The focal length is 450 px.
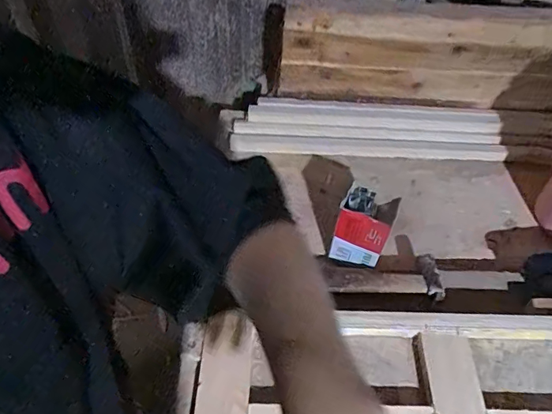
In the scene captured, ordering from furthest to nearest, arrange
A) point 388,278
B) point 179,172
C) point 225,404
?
point 388,278 > point 179,172 > point 225,404

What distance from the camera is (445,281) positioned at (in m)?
0.581

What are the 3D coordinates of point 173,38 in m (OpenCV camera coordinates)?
(-0.200, -0.328, 0.881)

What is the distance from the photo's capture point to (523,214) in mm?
698

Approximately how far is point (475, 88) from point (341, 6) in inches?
10.75

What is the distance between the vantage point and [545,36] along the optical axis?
2.335 feet

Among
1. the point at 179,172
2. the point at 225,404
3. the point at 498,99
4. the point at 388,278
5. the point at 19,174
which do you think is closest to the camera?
the point at 19,174

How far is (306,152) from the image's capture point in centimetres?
76.7

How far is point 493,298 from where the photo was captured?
0.553 meters

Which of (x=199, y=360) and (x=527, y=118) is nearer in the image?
(x=199, y=360)

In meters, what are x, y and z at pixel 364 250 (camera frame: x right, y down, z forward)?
(0.112, 0.054, 0.571)

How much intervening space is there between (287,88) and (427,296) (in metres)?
0.421

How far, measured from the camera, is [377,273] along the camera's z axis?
0.568 m

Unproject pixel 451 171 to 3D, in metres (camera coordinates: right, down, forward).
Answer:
(0.291, -0.060, 0.751)

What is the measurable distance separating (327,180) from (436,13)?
0.301 m

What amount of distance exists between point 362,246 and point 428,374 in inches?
6.57

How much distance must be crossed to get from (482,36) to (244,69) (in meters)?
0.449

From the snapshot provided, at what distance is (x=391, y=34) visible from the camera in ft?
2.298

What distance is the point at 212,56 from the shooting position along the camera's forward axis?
3.003 feet

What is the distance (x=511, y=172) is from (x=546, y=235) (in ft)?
0.467

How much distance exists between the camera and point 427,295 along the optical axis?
551 millimetres

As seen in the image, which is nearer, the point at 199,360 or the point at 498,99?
the point at 199,360
